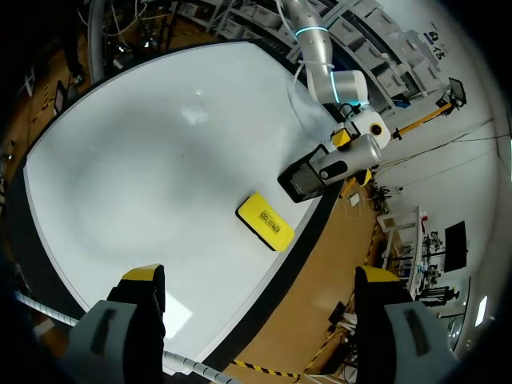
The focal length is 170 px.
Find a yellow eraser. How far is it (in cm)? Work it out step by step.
Location: (257, 214)
Endpoints: (256, 234), (277, 213)
Apparent size = sqrt((277 - 256)**2 + (234 - 213)**2) = 30 px
Actual size ~ 5.2 cm
Depth = focal length * actual size / apparent size = 170 * 5.2 / 30 = 29.5 cm
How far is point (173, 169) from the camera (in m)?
0.258
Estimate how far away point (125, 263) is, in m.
0.181
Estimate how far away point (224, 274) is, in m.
0.254
